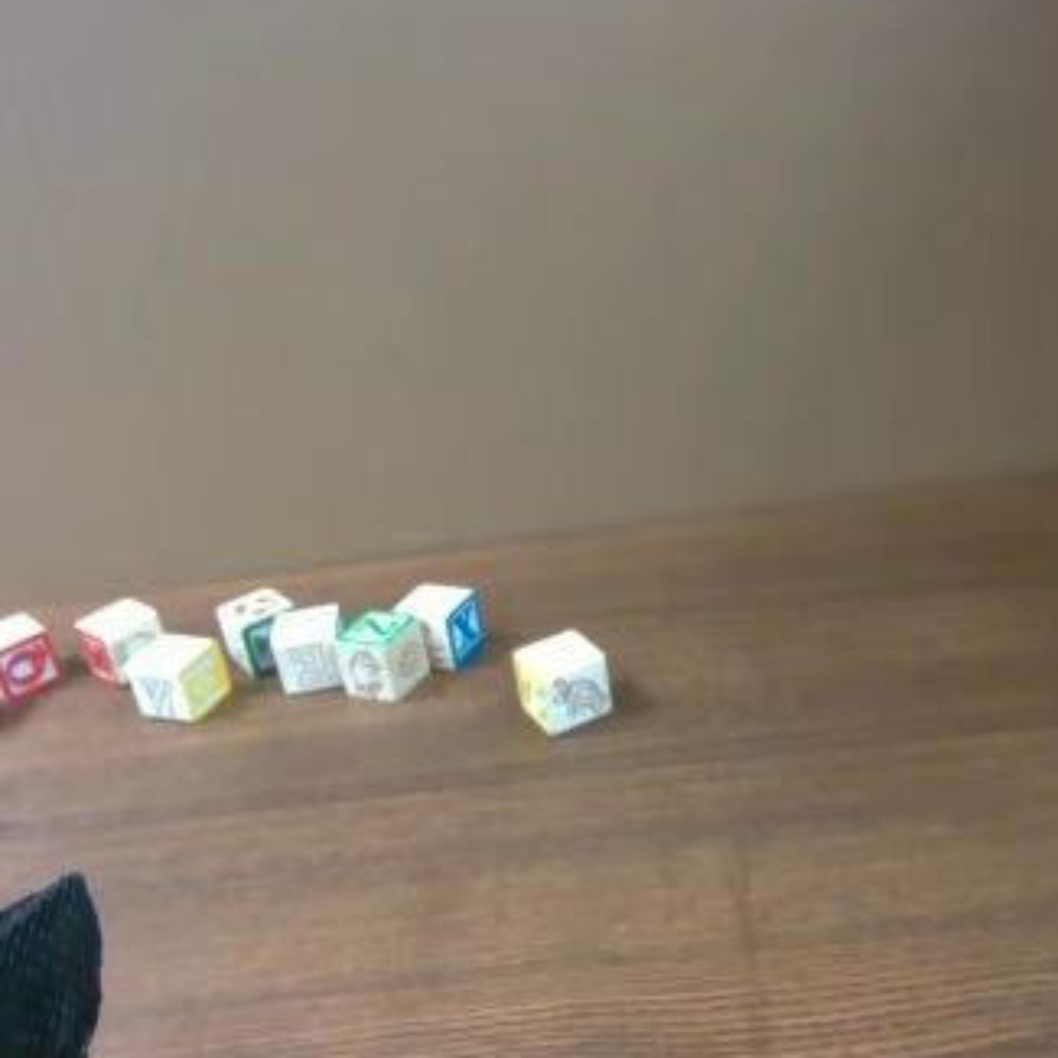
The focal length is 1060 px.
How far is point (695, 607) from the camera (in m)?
0.537
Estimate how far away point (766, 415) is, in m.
0.622
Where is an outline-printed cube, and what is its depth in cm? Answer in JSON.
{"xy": [382, 655], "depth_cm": 48.2}
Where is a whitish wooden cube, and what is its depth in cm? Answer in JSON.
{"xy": [564, 675], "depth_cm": 44.4}
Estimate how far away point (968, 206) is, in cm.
58.0
